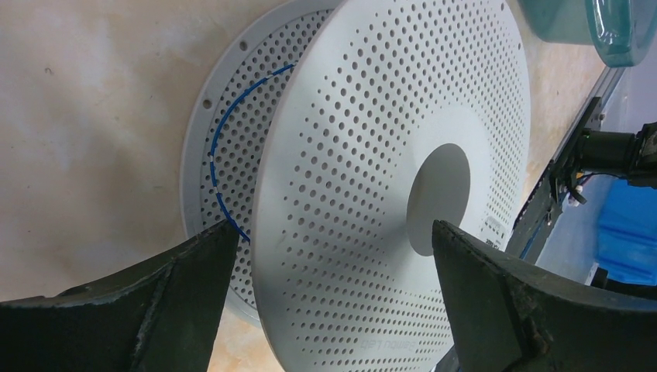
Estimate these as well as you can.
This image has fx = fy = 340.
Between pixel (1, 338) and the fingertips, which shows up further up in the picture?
the fingertips

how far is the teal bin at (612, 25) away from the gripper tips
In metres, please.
0.280

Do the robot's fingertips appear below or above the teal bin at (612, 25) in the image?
below

